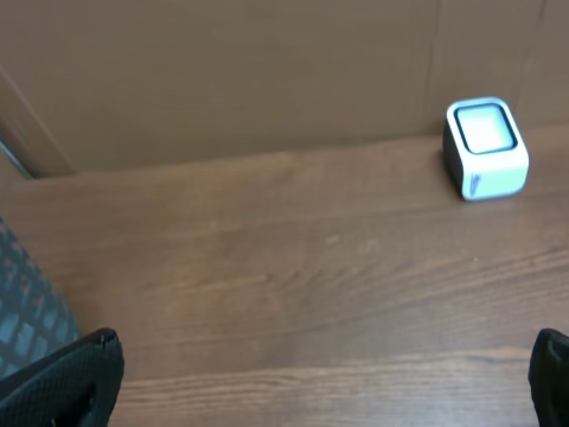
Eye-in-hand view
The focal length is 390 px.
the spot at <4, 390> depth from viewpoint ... 68 mm.
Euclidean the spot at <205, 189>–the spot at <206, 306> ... 219 mm.
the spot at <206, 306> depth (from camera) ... 477 mm.
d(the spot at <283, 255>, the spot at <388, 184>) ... 196 mm.
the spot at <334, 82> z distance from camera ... 595 mm.
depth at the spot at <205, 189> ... 632 mm.
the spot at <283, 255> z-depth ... 511 mm.
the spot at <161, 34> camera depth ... 567 mm.
